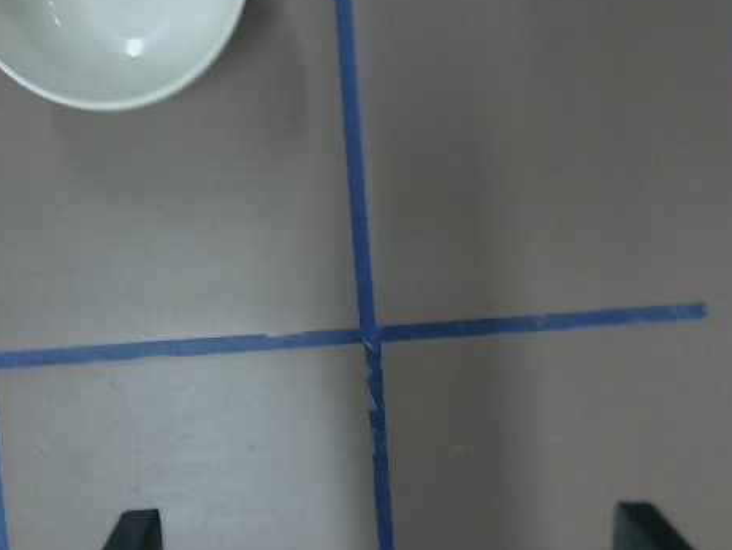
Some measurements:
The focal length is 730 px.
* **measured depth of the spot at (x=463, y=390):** 423 mm.
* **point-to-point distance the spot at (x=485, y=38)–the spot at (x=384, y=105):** 66 mm.
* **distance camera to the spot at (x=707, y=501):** 441 mm.
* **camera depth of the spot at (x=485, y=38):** 405 mm.
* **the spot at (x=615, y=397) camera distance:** 430 mm.
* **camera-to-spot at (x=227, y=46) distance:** 395 mm.
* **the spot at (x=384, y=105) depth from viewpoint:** 404 mm.
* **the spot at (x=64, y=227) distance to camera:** 396 mm.
